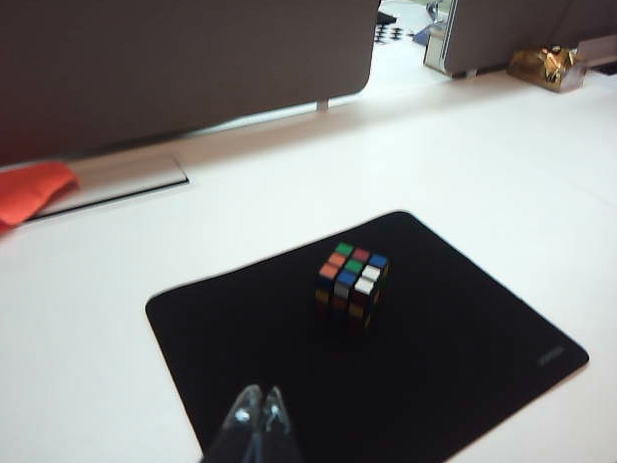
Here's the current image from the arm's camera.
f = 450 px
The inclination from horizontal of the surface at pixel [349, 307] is 90°.
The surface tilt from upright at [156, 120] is 4°.
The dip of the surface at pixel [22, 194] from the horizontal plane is 9°.
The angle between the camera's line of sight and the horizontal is 39°.
